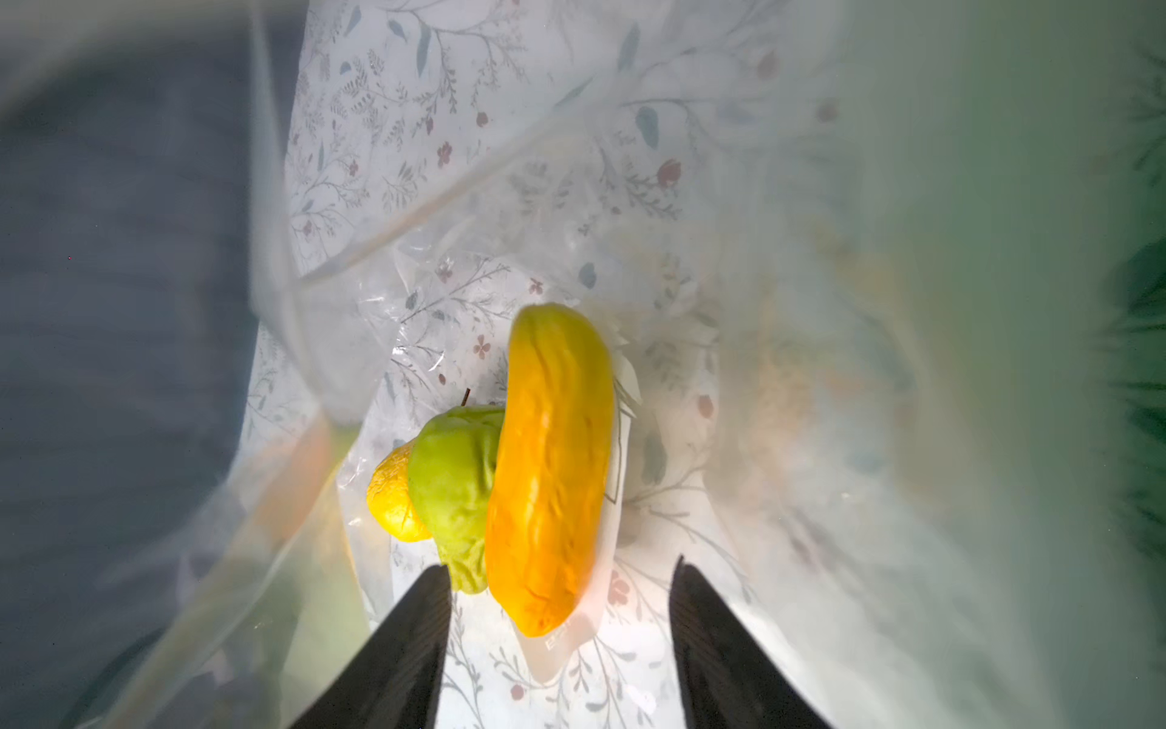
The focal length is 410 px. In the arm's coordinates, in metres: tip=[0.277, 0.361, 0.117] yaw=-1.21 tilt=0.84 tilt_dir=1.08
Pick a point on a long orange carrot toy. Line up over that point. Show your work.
Long orange carrot toy: at (548, 466)
Going straight down, the gripper lands at: (697, 504)
Offset right in the picture: about -0.026 m
Offset up in the picture: about 0.021 m
Picture right, in the arm's axes = (cos(yaw), sin(yaw)) = (cos(-1.21), sin(-1.21)) = (0.353, -0.936)
Picture up, in the arm's axes = (-sin(yaw), cos(yaw)) = (0.936, 0.353)
Move = offset right * picture right + offset up * picture up = -0.026 * (0.353, -0.936) + 0.021 * (0.936, 0.353) = (0.010, 0.032) m
Target = tip + move = (0.277, 0.361) + (0.010, 0.032) = (0.287, 0.393) m
Length of the move = sqrt(0.010^2 + 0.032^2) = 0.034 m
Lined up before moving (within 0.02 m)? 0.034 >= 0.02, so no
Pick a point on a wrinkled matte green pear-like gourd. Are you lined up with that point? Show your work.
Wrinkled matte green pear-like gourd: at (457, 486)
Going straight down, the gripper lands at: (697, 504)
Offset right in the picture: about -0.086 m
Offset up in the picture: about 0.008 m
Picture right, in the arm's axes = (cos(yaw), sin(yaw)) = (cos(-1.21), sin(-1.21)) = (0.353, -0.936)
Picture up, in the arm's axes = (-sin(yaw), cos(yaw)) = (0.936, 0.353)
Move = offset right * picture right + offset up * picture up = -0.086 * (0.353, -0.936) + 0.008 * (0.936, 0.353) = (-0.023, 0.083) m
Target = tip + move = (0.277, 0.361) + (-0.023, 0.083) = (0.254, 0.444) m
Length of the move = sqrt((-0.023)^2 + 0.083^2) = 0.086 m
Lined up (within 0.02 m)? 0.086 >= 0.02, so no
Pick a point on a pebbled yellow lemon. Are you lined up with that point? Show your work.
Pebbled yellow lemon: at (390, 502)
Going straight down, the gripper lands at: (697, 504)
Offset right in the picture: about -0.151 m
Offset up in the picture: about -0.007 m
Picture right, in the arm's axes = (cos(yaw), sin(yaw)) = (cos(-1.21), sin(-1.21)) = (0.353, -0.936)
Picture up, in the arm's axes = (-sin(yaw), cos(yaw)) = (0.936, 0.353)
Move = offset right * picture right + offset up * picture up = -0.151 * (0.353, -0.936) + (-0.007) * (0.936, 0.353) = (-0.060, 0.139) m
Target = tip + move = (0.277, 0.361) + (-0.060, 0.139) = (0.217, 0.500) m
Length of the move = sqrt((-0.060)^2 + 0.139^2) = 0.151 m
Lined up (within 0.02 m)? 0.151 >= 0.02, so no
